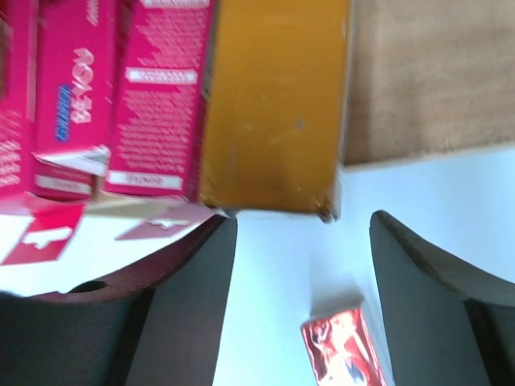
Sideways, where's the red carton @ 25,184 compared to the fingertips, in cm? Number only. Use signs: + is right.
-10.3
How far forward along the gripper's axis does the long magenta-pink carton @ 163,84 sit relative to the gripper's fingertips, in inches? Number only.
1.1
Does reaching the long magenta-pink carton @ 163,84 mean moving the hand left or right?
left
